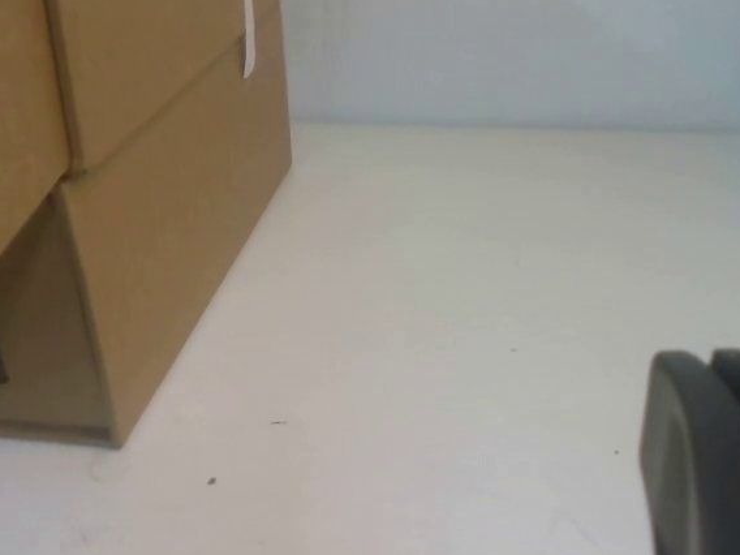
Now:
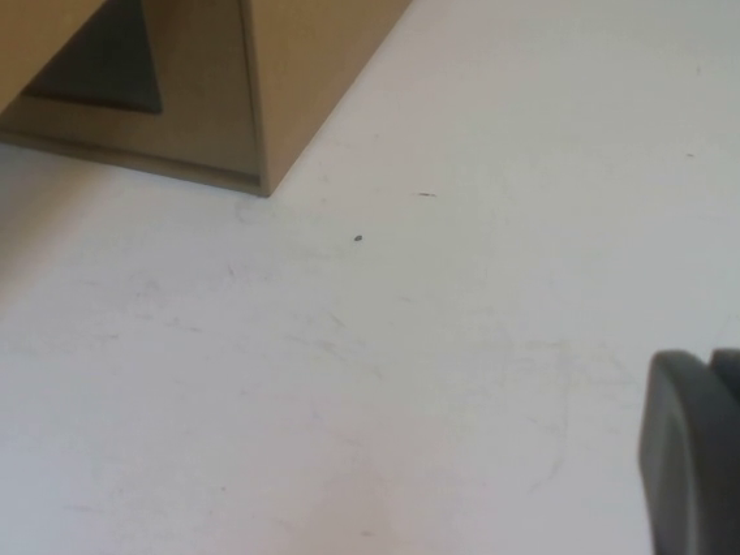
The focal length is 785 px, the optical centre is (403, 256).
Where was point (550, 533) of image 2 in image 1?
out of view
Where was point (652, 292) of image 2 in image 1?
[489, 497]
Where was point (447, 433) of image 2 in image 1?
out of view
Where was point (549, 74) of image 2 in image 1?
[388, 281]
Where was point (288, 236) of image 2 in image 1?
[141, 488]
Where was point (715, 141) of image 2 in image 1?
[536, 332]
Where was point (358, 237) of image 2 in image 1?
[212, 480]
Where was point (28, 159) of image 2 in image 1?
out of view
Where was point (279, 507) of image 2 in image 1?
out of view
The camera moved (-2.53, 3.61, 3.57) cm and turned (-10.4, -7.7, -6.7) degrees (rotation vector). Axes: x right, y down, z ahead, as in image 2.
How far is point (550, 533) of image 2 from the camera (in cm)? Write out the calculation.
Same point in image 1: out of view, so can't triangulate
Depth by eye ≈ 24.7 cm
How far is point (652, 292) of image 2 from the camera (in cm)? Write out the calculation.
Same point in image 1: (489, 497)
Lens distortion: small
With the camera's turn undone = (489, 497) rotated by (10.4, 7.7, 6.7) degrees = (572, 366)
Shift in x = 572 - 652 = -80 px
Pixels from centre = 572 - 403 = 169 px
Depth = (focal length * move right - pixels from centre * move ahead) / shift = (785 * (-2.53) - 169 * 3.57) / (-80) = (-1986.05 - 603.33) / (-80) = -2589.38 / (-80) = 32.4 cm
